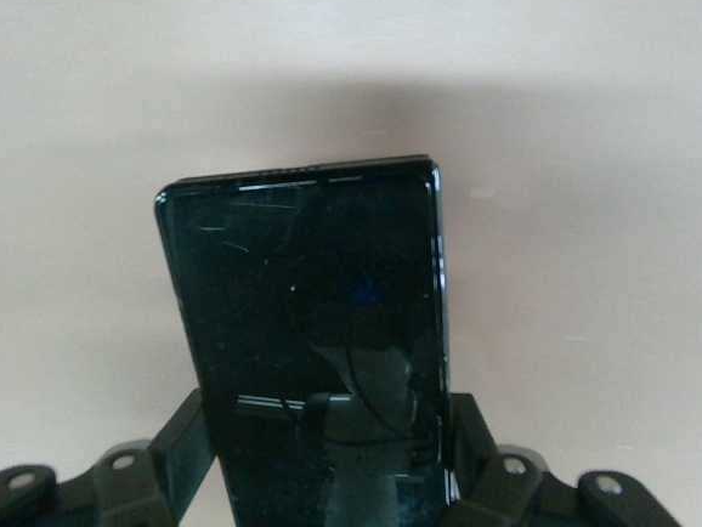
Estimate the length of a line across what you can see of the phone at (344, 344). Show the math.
Actual size ≈ 7.0 cm
Edge pixels: (192, 352), (446, 339)
Apparent size = √((446 - 192)² + (352 - 339)²) = 254 px
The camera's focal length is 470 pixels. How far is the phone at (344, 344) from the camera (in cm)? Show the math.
Depth = focal length · actual size / apparent size = 470 · 7.0 / 254 = 13.0 cm
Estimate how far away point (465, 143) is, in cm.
20.9
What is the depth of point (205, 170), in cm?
21.8
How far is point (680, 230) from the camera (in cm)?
21.7
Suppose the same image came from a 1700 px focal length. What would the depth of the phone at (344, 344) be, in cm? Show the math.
Depth = focal length · actual size / apparent size = 1700 · 7.0 / 254 = 46.9 cm
